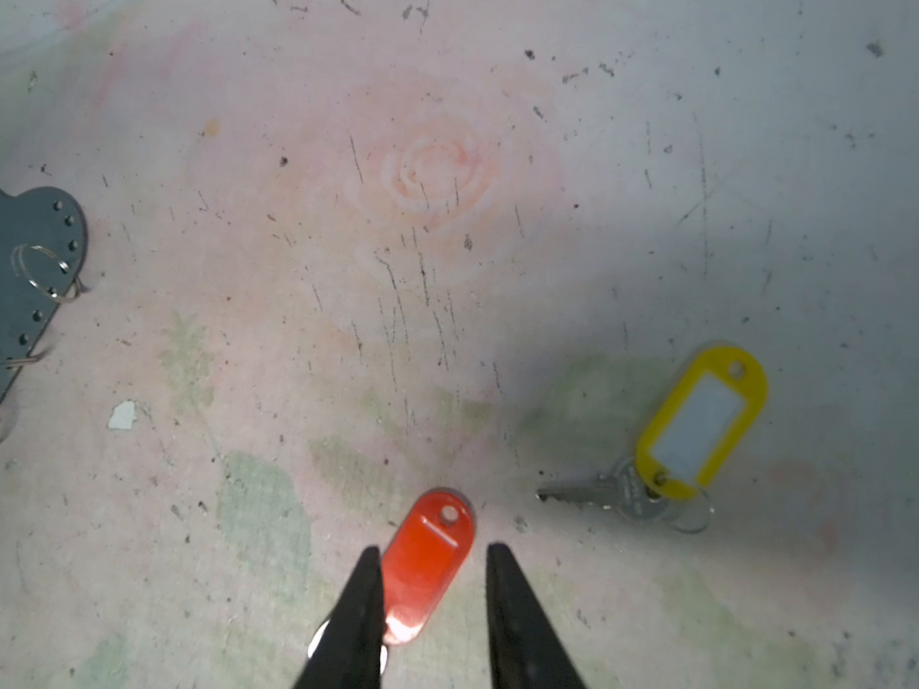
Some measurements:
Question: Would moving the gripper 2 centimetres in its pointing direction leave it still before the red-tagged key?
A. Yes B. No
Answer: A.

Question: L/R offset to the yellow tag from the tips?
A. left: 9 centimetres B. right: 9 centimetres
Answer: B.

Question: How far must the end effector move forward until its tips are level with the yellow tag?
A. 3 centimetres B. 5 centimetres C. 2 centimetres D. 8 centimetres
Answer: B.

